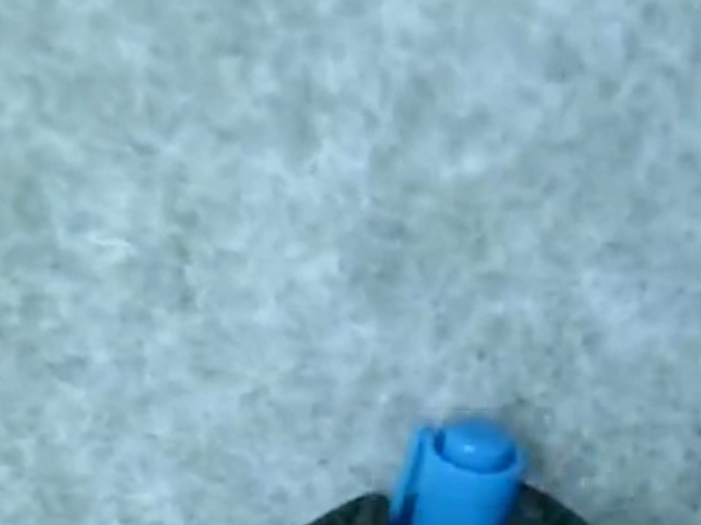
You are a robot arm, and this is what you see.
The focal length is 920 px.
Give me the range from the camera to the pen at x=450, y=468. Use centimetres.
Around 10.4cm
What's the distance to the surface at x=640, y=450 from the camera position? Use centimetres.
Around 11.2cm
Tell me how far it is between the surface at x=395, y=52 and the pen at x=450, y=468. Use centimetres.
Around 4.6cm
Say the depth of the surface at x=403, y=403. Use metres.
Around 0.114m
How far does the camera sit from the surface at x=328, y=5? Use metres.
Around 0.100m
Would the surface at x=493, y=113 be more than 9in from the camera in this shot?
No
